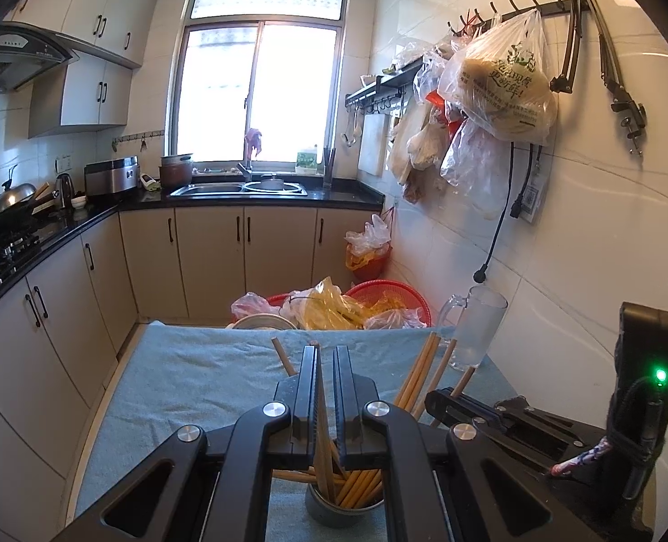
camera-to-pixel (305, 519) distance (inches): 8.4
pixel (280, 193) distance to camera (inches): 54.6
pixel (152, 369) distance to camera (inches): 14.5
